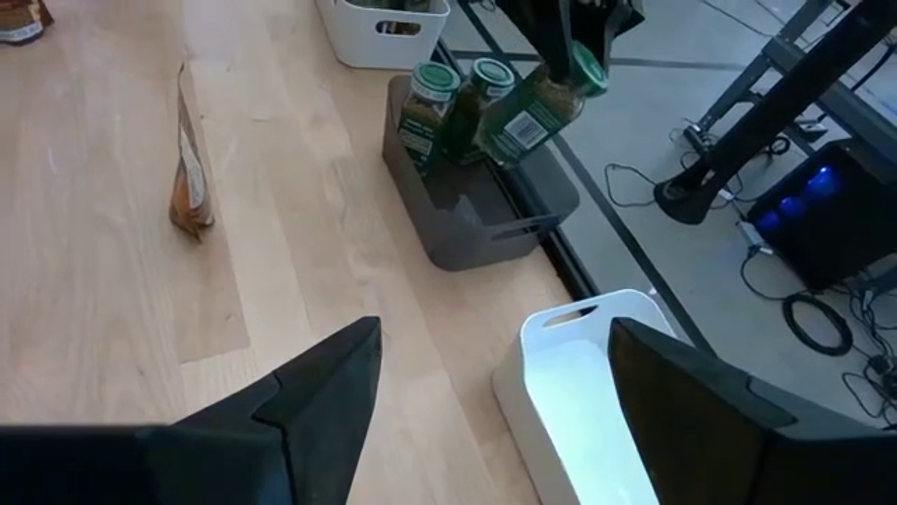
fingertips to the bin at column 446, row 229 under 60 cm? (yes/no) Yes.
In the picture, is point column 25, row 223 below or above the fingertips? Above.
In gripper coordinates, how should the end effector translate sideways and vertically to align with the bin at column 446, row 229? 1.5 cm to the left and 6.4 cm down.
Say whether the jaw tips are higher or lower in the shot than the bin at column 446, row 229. Lower.
